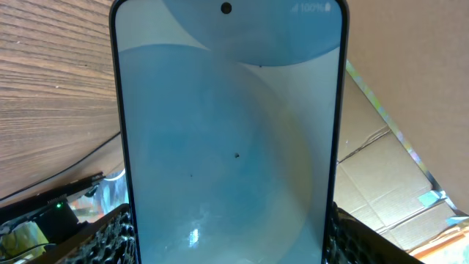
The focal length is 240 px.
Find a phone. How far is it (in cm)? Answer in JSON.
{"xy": [229, 66], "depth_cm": 7.8}
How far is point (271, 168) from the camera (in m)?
0.085
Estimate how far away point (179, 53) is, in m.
0.077
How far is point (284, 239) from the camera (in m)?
0.090
